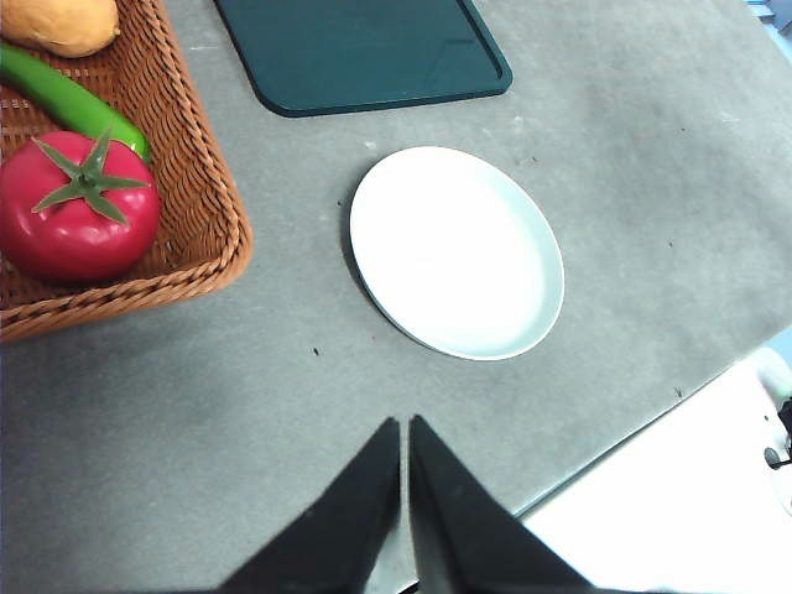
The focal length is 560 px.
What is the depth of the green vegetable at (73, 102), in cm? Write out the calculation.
True size ≈ 2.5 cm
Endpoints: (60, 123), (84, 88)
Size in the image = √((84 - 60)² + (123 - 88)²) = 42 px
Depth = focal length · true size / size in the image = 560 · 2.5 / 42 = 33.3 cm
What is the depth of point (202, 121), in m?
0.338
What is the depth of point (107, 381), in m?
0.317
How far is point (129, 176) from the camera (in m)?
0.290
